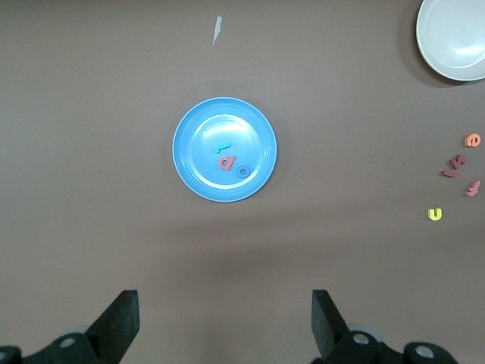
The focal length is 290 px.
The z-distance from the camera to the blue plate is 573 mm.
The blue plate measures 196 mm across.
